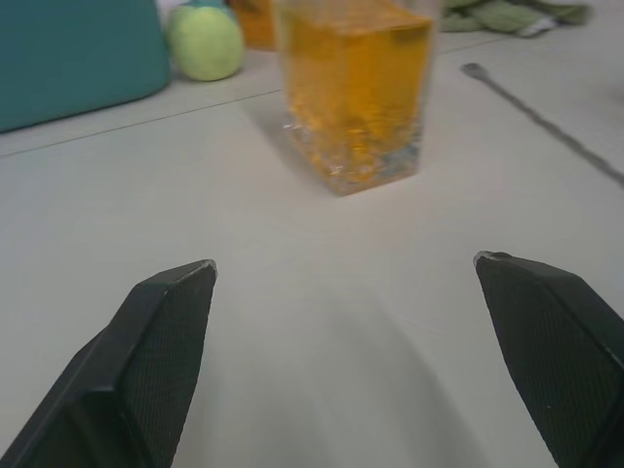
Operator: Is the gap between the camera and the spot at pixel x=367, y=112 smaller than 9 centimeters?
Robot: No.
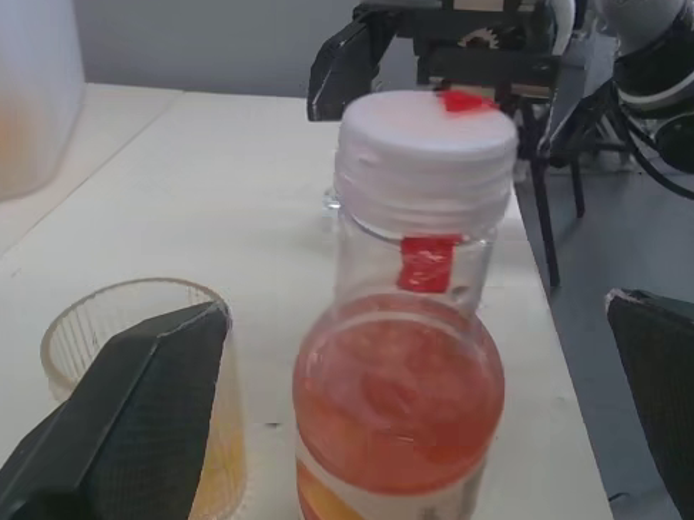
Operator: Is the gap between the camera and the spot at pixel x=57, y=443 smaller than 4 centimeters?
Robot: No.
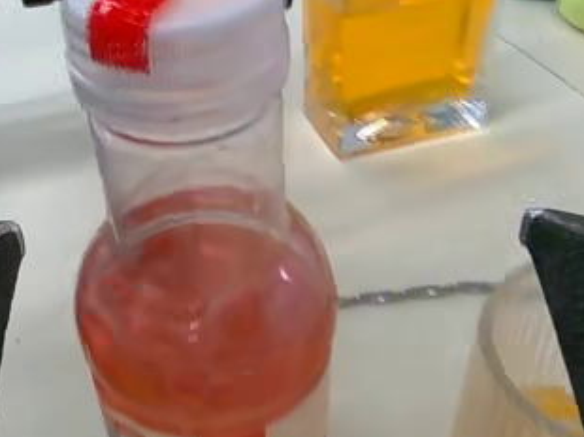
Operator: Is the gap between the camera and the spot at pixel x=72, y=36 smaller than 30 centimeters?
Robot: Yes.
